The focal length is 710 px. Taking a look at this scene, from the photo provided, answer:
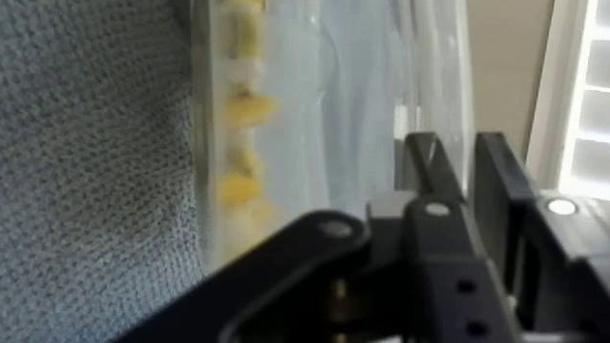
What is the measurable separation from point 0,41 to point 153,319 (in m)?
0.127

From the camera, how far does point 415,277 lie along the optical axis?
0.337ft

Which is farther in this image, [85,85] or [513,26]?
[513,26]

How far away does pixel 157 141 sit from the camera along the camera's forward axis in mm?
272

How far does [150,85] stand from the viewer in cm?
26.2

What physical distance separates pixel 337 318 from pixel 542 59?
93.2 cm

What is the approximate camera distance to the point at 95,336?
0.844 ft

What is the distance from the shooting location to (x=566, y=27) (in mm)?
961

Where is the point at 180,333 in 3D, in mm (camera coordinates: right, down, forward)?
(-17, 22, 97)

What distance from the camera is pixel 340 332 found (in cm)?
12.5

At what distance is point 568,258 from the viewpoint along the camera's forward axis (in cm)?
10.8

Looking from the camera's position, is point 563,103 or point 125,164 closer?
point 125,164

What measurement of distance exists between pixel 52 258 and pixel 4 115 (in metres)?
0.052

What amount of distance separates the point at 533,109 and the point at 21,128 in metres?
0.863

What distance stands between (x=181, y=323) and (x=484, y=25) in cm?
97.3

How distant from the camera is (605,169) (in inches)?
37.15

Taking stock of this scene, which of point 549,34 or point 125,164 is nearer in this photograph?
point 125,164

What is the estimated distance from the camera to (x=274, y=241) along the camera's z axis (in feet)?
0.390

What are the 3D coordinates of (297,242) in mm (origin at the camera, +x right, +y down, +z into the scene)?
(-1, 11, 118)

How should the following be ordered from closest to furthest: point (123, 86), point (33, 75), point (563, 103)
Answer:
point (33, 75)
point (123, 86)
point (563, 103)

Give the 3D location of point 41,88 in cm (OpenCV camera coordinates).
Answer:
(-7.9, -2.5, 21.4)

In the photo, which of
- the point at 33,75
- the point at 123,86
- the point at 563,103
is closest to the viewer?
the point at 33,75

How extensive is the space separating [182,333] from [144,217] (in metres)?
0.180
